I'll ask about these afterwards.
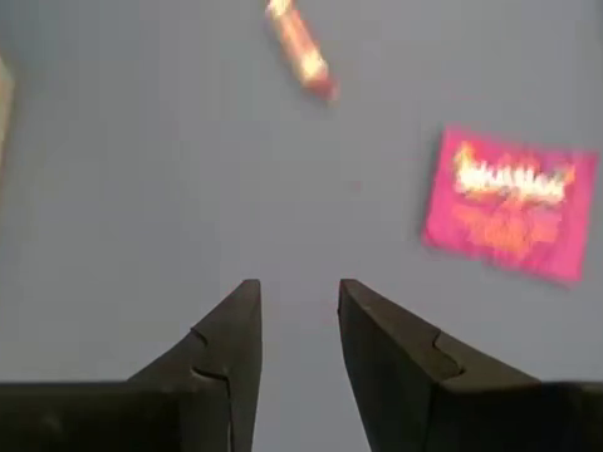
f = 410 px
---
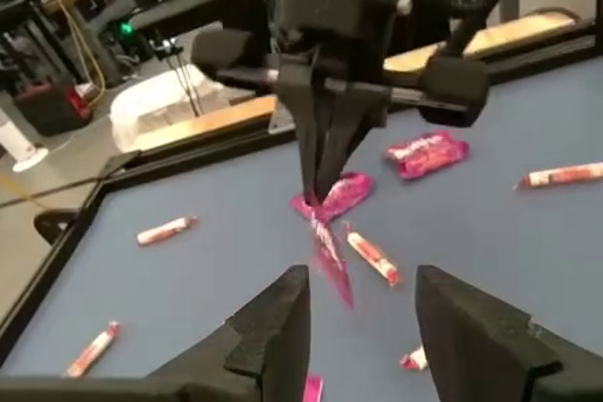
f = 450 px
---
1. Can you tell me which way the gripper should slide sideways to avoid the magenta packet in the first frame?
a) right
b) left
b) left
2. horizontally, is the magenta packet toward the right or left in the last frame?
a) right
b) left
a) right
